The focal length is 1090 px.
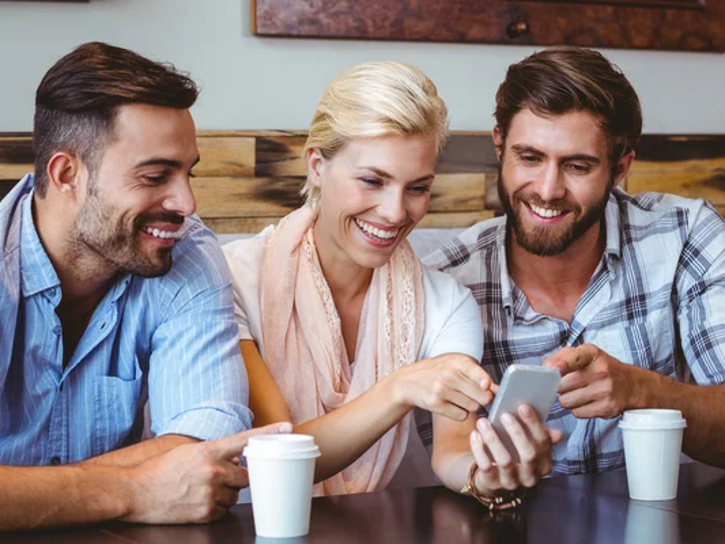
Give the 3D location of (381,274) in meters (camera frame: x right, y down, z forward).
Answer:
(0.04, 0.00, 2.10)

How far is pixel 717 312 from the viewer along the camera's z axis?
7.04 feet

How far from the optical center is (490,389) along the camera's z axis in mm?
1487

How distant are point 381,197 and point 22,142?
91 centimetres

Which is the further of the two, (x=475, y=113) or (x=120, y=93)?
(x=475, y=113)

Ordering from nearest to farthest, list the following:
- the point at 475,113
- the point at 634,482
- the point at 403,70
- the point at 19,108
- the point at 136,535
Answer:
the point at 136,535, the point at 634,482, the point at 403,70, the point at 19,108, the point at 475,113

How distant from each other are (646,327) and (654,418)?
28.5 inches

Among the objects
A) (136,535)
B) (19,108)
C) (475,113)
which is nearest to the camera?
(136,535)

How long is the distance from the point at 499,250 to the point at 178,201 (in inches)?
31.6

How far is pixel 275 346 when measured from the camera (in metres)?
1.99

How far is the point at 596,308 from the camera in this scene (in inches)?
86.1

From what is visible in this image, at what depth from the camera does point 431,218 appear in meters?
2.74

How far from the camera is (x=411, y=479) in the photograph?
7.53ft

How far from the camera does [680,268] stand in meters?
2.22

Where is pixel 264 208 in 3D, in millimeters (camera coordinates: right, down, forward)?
(-232, -149, 2571)

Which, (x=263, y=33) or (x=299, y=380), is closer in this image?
(x=299, y=380)

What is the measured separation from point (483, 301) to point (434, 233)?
35 cm

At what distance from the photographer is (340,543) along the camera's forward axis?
3.98ft

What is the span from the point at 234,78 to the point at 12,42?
20.0 inches

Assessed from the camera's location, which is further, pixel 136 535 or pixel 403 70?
pixel 403 70

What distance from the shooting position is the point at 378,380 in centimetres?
195

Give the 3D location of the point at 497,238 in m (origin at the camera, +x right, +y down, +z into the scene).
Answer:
(0.28, -0.07, 2.28)

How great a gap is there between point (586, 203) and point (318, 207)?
0.53m
